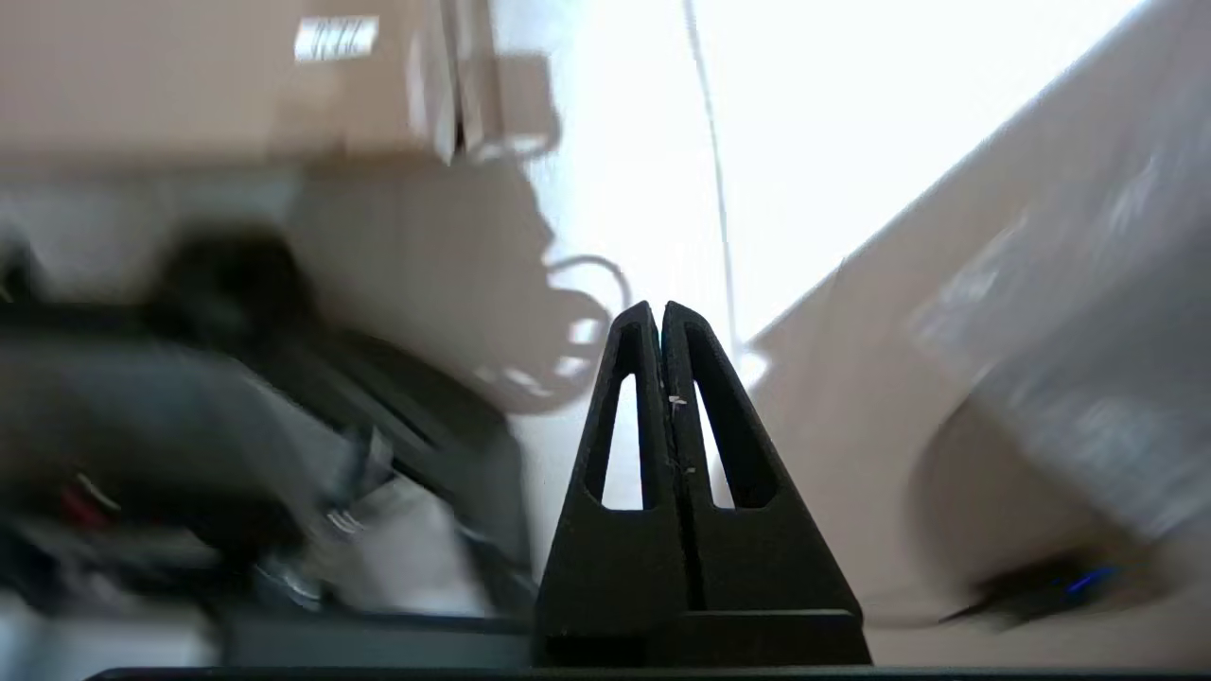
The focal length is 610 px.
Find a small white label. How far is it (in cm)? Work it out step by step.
Location: (334, 39)
Edges: (296, 39), (375, 38)
Apparent span = √((375 − 296)² + (39 − 38)²) = 79 px
Actual span ≈ 4.6 cm
Depth = focal length × actual span ÷ apparent span = 610 × 4.6 ÷ 79 = 35.5 cm
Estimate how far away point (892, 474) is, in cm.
63.8
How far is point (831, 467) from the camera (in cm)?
63.8
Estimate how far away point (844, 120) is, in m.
0.498
